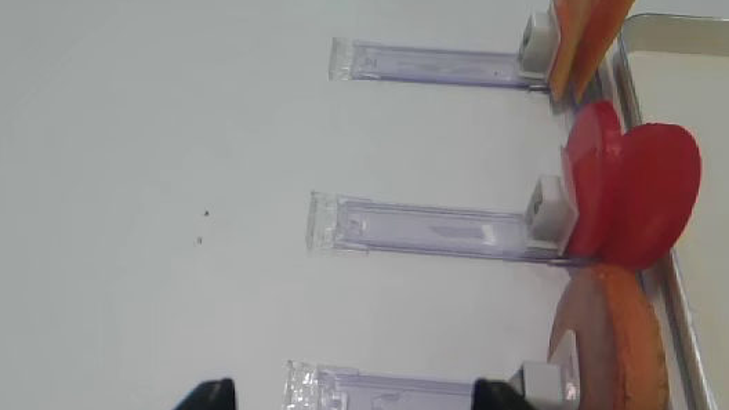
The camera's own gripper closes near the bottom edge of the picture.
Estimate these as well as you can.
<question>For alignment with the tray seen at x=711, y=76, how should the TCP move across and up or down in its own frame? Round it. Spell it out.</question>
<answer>Twenty-two centimetres right and two centimetres up.</answer>
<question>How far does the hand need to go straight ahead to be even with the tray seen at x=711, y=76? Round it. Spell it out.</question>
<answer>Thirty-one centimetres.</answer>
